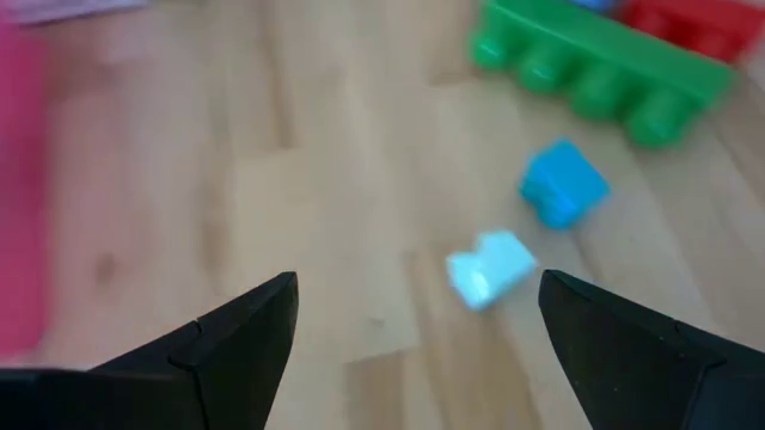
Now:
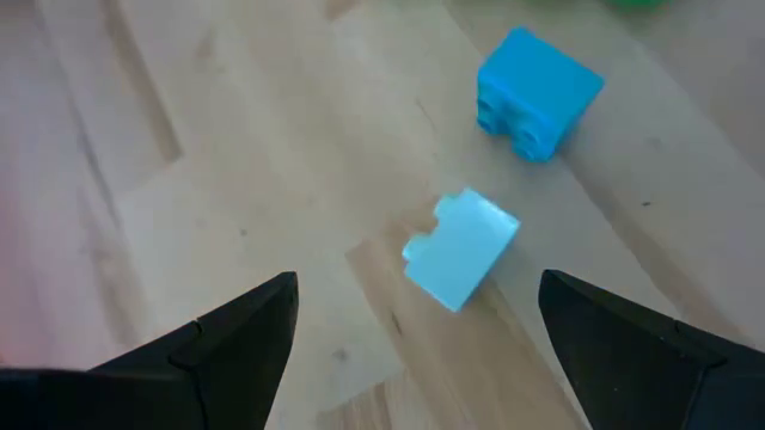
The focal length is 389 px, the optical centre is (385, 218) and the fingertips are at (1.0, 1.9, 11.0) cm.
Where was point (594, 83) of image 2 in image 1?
[604, 187]
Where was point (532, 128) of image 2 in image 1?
[555, 203]
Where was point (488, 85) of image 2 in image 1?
[535, 170]
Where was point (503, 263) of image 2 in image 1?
[514, 291]
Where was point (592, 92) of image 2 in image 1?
[601, 193]
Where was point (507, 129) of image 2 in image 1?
[539, 201]
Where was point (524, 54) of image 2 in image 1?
[562, 156]
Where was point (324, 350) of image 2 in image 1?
[366, 317]
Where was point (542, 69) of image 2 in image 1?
[573, 170]
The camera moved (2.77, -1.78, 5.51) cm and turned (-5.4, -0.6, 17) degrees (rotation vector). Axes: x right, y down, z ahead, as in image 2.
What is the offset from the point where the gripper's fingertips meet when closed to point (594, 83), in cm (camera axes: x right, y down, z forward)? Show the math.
Same point in image 1: (604, 187)
Lens distortion: small
Without the rotation = (604, 187) rotated by (5.4, 0.6, -17) degrees = (589, 85)
Parallax in x = 589 - 594 = -5 px, too small to triangulate
Depth ≈ 11.0 cm
Right of the camera = (x - centre x) * depth / focal length = (594 - 385) * 11.0 / 389 = 5.9 cm
Down from the camera = (y - centre y) * depth / focal length = (83 - 218) * 11.0 / 389 = -3.8 cm
From the fingertips = (right, down, depth) - fingertips = (5.9, -3.8, 11.0) - (1.0, 1.9, 11.0) = (4.9, -5.7, 0.0) cm
Is that point where the fingertips would close? no
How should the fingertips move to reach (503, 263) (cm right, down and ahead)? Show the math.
Same point in image 1: (514, 291)
Lens distortion: small
Without the rotation = (514, 291) rotated by (5.4, 0.6, -17) degrees = (528, 213)
Parallax in y = 213 - 263 = -50 px
Pixels from centre = 213 - 218 = -5 px
Depth = (focal length * move down - pixels from centre * move ahead) / parallax = (389 * (-1.78) - (-5) * 5.51) / (-50) = (-692.42 - (-27.55)) / (-50) = -664.87 / (-50) = 13.3 cm
Right of the camera = (x - centre x) * depth / focal length = (503 - 385) * 13.3 / 389 = 4.0 cm
Down from the camera = (y - centre y) * depth / focal length = (263 - 218) * 13.3 / 389 = 1.5 cm
From the fingertips = (right, down, depth) - fingertips = (4.0, 1.5, 13.3) - (1.0, 1.9, 11.0) = (3.0, -0.4, 2.3) cm
Is that point where the fingertips would close? no
